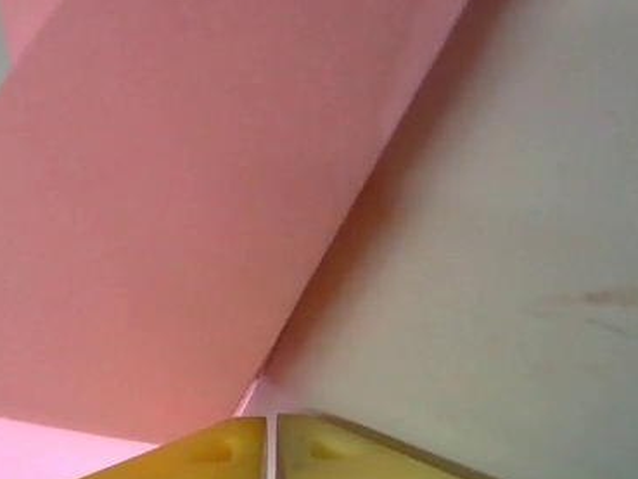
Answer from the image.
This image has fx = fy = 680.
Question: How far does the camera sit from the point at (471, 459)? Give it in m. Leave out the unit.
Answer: 0.078

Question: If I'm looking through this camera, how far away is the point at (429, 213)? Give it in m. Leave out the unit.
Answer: 0.070

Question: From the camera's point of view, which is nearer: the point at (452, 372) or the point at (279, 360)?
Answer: point at (452, 372)

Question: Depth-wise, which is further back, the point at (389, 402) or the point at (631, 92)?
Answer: point at (389, 402)

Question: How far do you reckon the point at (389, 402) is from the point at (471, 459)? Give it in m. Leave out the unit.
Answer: 0.011

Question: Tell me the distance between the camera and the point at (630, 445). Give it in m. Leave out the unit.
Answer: 0.064

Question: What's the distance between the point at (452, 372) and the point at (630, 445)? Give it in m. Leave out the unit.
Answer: 0.018

